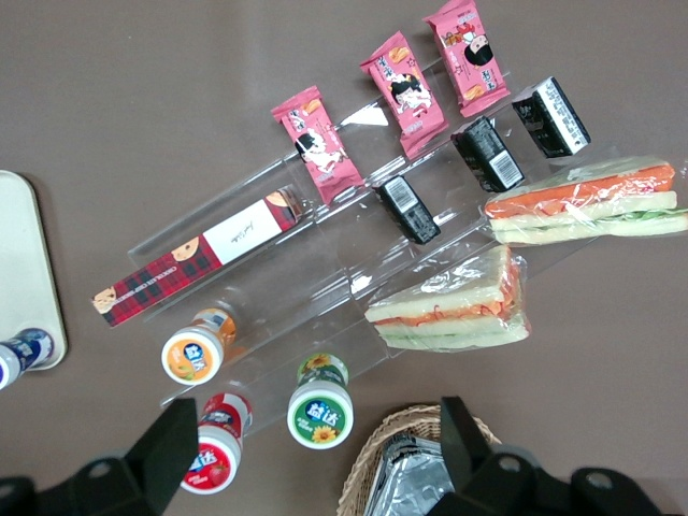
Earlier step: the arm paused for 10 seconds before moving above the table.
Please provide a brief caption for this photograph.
Packaged snacks and sandwiches around a clear tray
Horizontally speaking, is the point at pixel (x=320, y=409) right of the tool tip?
no
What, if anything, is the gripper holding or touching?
The gripper does not appear to be holding anything, as its jaws are open and apart.
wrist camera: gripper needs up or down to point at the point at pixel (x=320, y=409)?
down
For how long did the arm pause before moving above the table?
The arm paused for 10 seconds.
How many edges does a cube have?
A cube has twelve edges.
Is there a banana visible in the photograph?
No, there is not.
